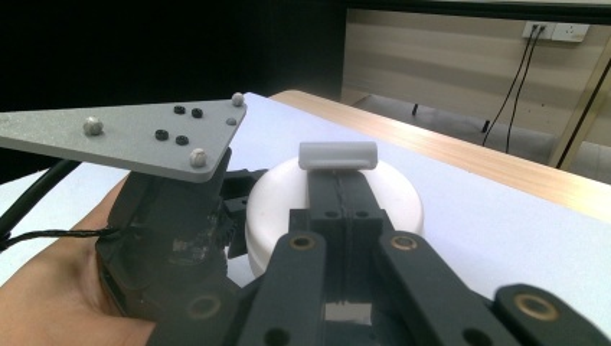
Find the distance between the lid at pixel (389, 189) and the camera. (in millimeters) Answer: Estimated at 132 millimeters.
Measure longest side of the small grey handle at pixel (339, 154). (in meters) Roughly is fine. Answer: Approximately 0.03 meters.
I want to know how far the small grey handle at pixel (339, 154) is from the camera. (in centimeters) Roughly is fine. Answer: It's roughly 11 centimeters from the lens.
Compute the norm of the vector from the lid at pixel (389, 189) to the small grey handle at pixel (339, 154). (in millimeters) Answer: I'd say 34 millimeters.
